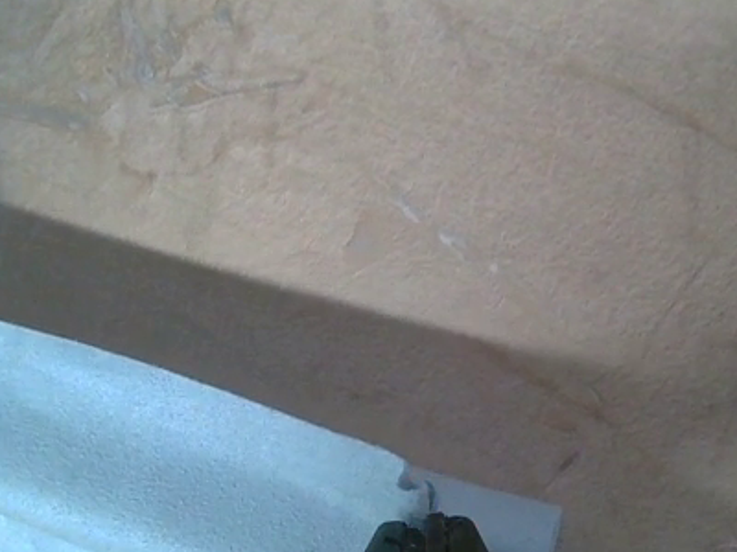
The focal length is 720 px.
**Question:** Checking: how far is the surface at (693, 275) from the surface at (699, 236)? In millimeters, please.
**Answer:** It comes to 6 millimeters.

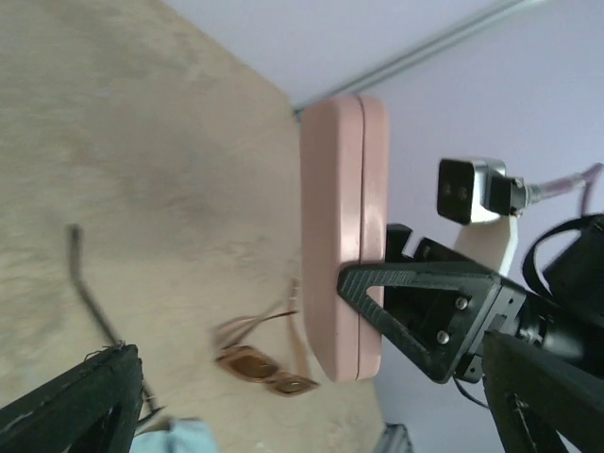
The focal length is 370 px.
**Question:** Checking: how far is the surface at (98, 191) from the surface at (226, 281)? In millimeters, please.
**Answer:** It comes to 167 millimeters.

